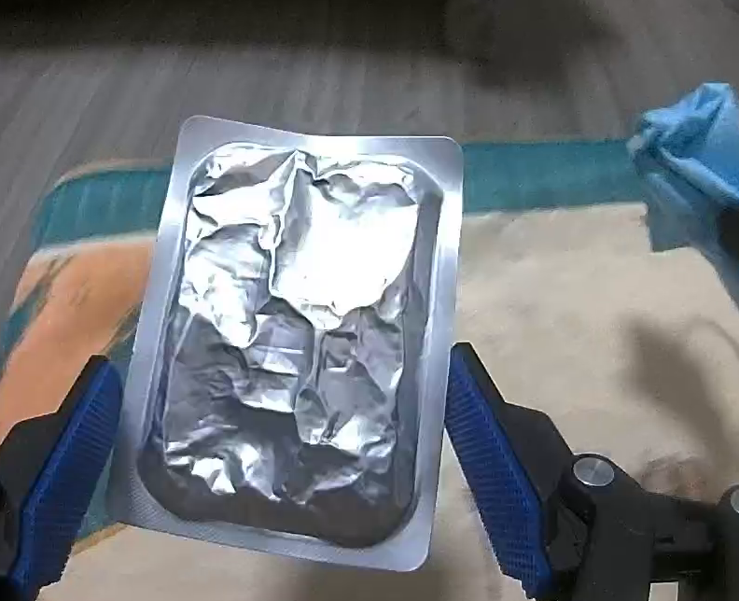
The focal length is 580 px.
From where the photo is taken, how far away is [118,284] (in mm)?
252

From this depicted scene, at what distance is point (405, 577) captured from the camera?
203 mm

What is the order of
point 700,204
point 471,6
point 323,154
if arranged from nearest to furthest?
point 323,154 → point 700,204 → point 471,6

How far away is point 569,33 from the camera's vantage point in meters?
0.760

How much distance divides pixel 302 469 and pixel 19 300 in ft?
0.713

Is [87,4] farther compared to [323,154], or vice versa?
[87,4]

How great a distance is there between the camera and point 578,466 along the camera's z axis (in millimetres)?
81

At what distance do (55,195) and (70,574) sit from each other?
0.205 m

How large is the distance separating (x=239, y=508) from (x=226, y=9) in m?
0.831

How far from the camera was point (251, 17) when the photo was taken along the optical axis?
2.469ft

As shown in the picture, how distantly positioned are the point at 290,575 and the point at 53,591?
3.74 inches

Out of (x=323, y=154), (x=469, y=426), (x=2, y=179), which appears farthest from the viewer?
(x=2, y=179)

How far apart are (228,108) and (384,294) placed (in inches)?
23.82

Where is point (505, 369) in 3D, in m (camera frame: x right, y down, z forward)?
(0.059, 0.031, 0.246)

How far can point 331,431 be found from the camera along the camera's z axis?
111 millimetres

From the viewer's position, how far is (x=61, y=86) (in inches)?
26.55

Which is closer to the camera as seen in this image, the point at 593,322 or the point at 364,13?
the point at 593,322

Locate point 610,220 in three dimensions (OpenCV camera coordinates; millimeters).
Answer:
(125, -37, 276)

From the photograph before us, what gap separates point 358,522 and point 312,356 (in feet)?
0.114

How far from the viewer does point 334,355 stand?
0.374 feet

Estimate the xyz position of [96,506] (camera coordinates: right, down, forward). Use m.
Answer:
(-0.106, 0.087, 0.204)

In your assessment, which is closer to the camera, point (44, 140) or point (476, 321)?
point (476, 321)

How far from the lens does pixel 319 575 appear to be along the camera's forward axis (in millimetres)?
201
